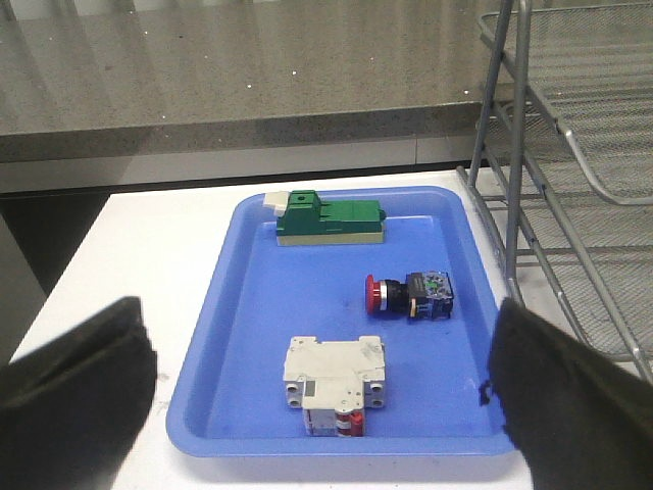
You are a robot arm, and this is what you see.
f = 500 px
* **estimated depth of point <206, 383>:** 40.4 cm
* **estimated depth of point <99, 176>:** 68.0 cm
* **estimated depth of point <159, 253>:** 57.2 cm
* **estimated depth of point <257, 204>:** 58.3 cm
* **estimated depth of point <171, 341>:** 46.4 cm
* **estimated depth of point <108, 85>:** 75.6 cm
